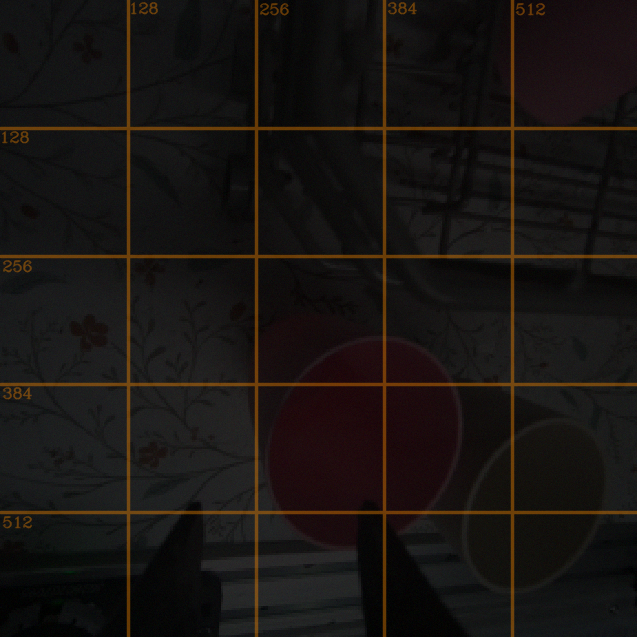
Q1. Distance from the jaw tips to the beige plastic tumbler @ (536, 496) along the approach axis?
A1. Approximately 61 millimeters.

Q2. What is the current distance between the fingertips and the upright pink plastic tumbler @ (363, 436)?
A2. About 104 millimeters.

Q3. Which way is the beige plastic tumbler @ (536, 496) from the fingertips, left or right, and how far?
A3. Something like 131 millimeters to the right.

